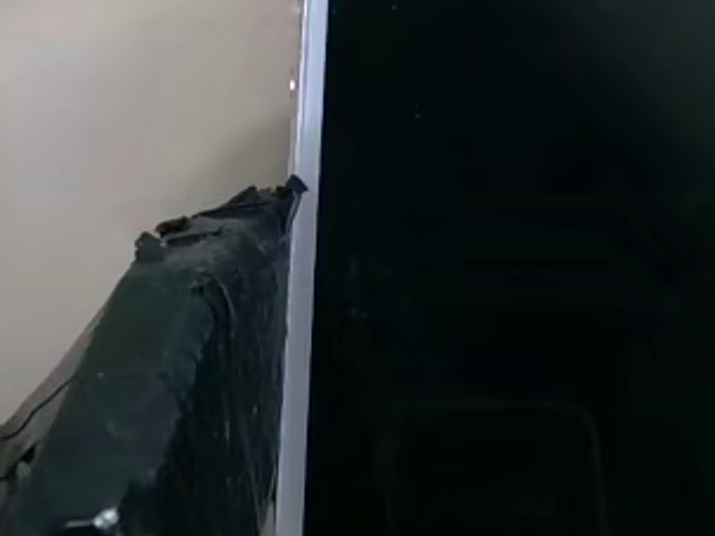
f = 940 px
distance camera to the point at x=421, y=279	99 millimetres
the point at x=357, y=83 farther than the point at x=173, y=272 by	32 millimetres
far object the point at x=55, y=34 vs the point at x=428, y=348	the point at x=55, y=34
